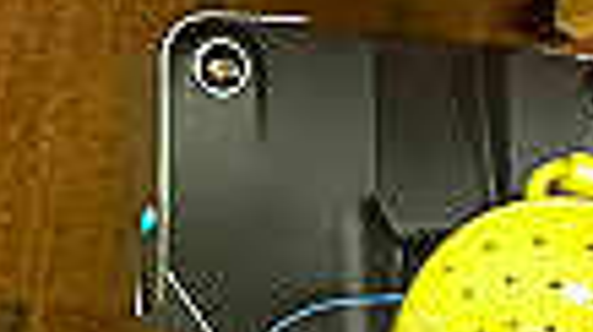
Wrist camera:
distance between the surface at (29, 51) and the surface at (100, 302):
366 millimeters
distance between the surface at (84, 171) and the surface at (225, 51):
343 millimeters
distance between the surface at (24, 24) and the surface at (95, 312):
416 millimeters
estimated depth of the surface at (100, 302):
721 millimeters
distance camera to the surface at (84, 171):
701 millimeters
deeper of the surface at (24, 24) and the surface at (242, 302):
The surface at (24, 24)
